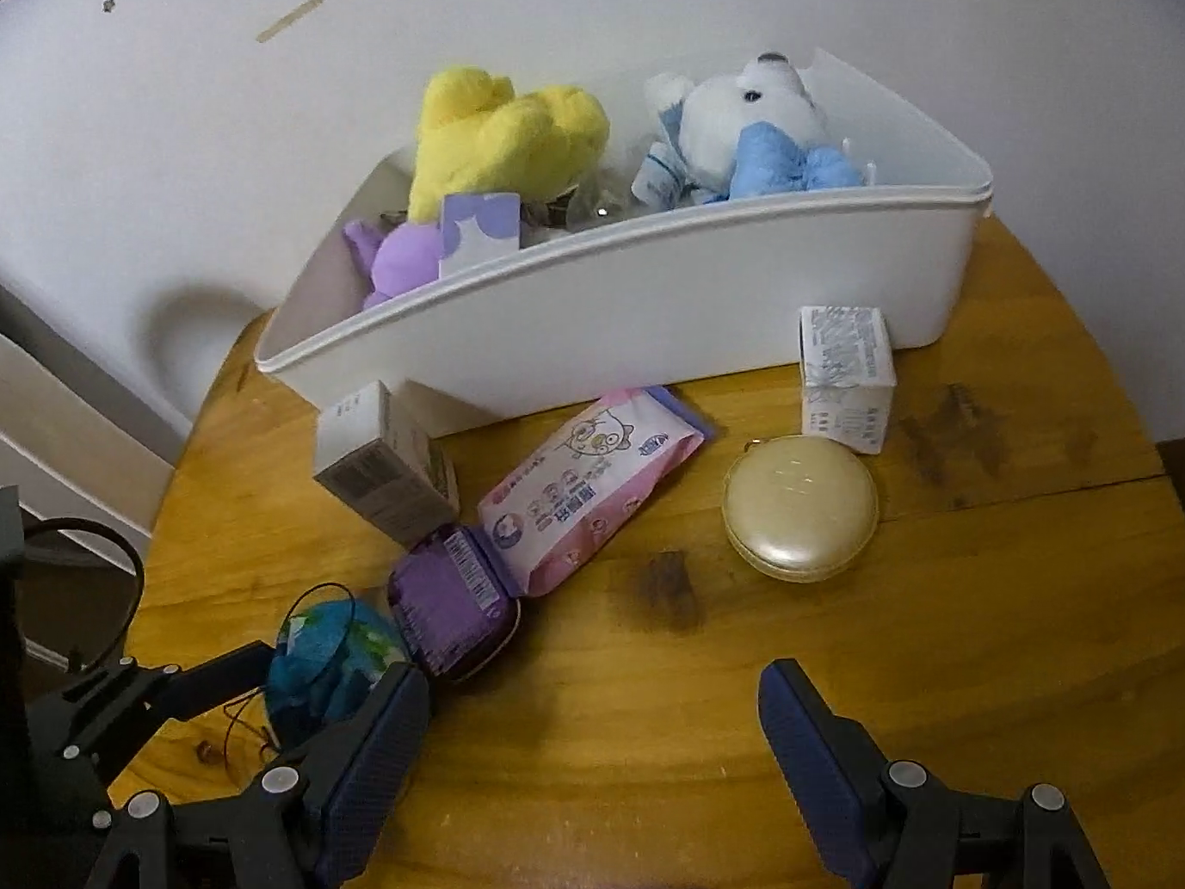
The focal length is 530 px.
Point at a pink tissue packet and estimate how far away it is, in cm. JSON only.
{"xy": [589, 479], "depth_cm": 19.4}
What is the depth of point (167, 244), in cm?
37.4
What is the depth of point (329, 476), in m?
0.175
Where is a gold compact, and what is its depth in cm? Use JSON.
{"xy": [800, 514], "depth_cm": 16.6}
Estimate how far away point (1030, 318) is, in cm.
17.7
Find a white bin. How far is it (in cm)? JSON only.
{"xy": [675, 299], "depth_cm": 17.0}
